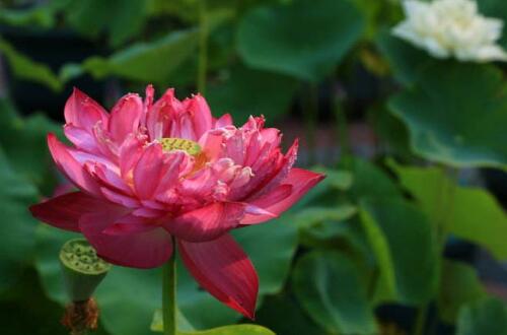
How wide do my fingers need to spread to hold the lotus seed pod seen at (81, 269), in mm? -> ~29 mm
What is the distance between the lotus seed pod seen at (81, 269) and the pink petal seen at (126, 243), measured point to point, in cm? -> ~8.3 cm
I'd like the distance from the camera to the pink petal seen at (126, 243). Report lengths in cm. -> ~80.2 cm
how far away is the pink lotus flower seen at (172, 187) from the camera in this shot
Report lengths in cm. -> ~79.8 cm
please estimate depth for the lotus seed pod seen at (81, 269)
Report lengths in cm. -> ~87.5 cm
